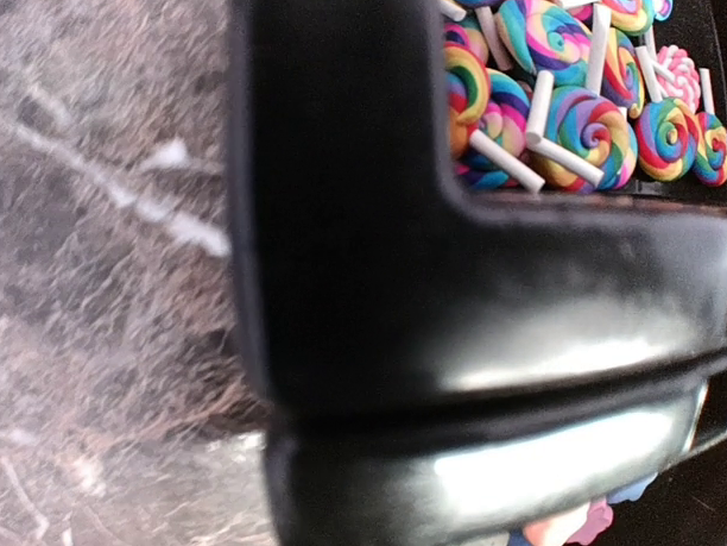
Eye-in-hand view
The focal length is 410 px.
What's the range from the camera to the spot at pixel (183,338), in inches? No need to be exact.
4 inches
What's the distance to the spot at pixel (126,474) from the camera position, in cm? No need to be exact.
10 centimeters
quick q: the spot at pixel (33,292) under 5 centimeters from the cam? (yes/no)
No
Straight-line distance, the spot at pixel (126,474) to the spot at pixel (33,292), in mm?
61 millimeters
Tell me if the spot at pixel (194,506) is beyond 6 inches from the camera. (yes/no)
No
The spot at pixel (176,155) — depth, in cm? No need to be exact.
9 centimeters
